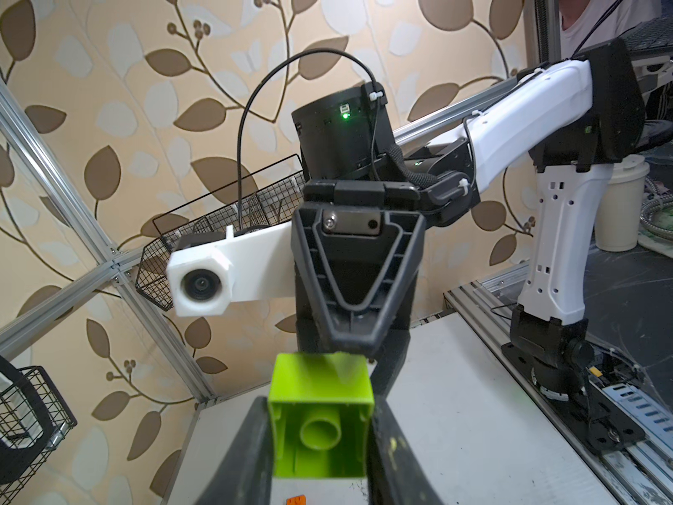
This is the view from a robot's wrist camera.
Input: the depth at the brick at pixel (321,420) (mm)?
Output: 79
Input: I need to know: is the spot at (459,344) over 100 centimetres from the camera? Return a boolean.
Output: False
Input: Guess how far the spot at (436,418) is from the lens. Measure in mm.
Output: 498
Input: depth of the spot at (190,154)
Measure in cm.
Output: 58.8
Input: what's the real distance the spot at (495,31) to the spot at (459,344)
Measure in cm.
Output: 59.4
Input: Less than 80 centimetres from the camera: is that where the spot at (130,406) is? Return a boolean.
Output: True
